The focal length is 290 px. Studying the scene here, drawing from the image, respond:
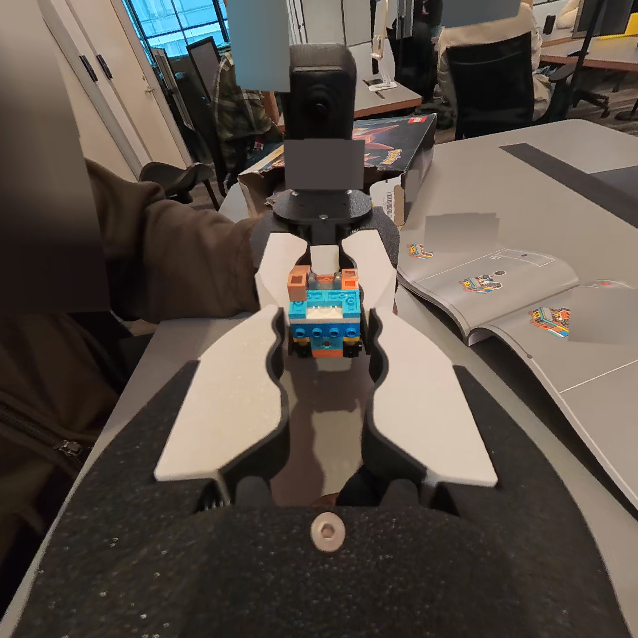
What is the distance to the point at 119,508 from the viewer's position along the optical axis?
56mm

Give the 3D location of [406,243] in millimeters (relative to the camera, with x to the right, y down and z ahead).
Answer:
(112, -94, 372)

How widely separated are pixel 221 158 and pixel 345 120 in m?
1.961

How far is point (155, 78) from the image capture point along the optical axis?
10.884ft

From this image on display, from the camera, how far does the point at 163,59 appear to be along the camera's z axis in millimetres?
1349

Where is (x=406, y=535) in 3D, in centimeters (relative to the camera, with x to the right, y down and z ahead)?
(1.5, 3.7, 4.8)

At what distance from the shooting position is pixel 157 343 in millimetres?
335

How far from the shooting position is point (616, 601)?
44 millimetres

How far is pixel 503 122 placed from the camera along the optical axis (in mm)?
1764

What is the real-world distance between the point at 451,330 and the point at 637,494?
15.4 centimetres

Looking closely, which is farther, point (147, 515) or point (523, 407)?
point (523, 407)

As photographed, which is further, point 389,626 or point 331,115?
point 331,115

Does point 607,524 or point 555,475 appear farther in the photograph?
point 607,524

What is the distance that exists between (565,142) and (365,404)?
648mm

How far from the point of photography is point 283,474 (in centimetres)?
20.4

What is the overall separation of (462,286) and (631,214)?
262 millimetres

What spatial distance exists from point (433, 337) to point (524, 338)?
7.5cm

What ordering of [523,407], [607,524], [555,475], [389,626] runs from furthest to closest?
1. [523,407]
2. [607,524]
3. [555,475]
4. [389,626]

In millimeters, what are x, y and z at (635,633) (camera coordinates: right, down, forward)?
(144, 143, 124)

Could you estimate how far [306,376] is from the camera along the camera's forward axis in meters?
0.263

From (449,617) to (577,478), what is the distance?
0.198m

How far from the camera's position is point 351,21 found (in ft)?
15.955

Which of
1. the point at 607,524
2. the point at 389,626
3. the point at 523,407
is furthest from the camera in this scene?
the point at 523,407
